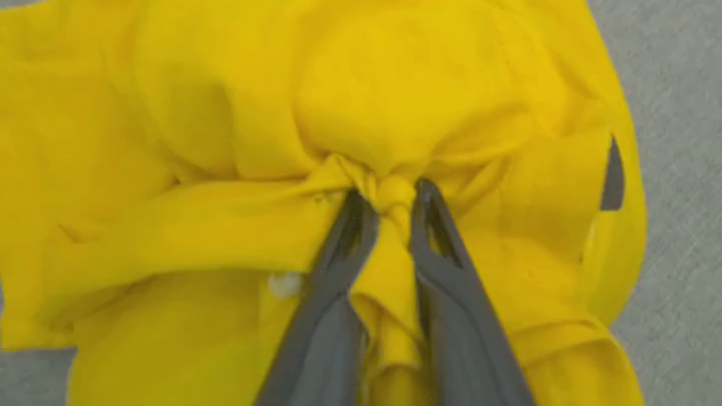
The spot at (606, 34) has a depth from the camera of 0.209 m.
Between the spot at (688, 252) and the spot at (137, 147), the one closer to the camera is the spot at (137, 147).
Measured point to point, the spot at (12, 265) and the spot at (137, 147) are 0.052 m apart.
Comparing the spot at (707, 360) with the spot at (95, 340), the nearer to the camera is the spot at (95, 340).
Measured in 3D, the distance from the spot at (606, 34) to the spot at (689, 277) is 0.108 m.
